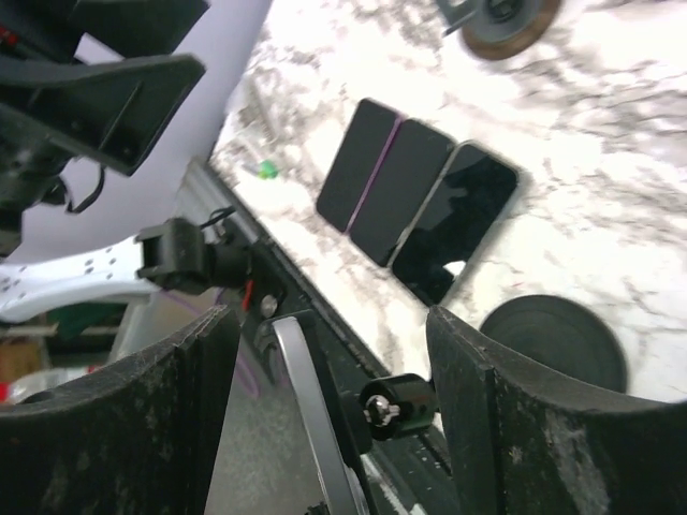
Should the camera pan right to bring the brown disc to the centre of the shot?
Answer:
yes
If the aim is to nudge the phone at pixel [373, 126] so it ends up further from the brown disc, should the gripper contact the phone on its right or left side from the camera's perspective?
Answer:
right
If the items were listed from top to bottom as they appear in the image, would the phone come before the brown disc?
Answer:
no
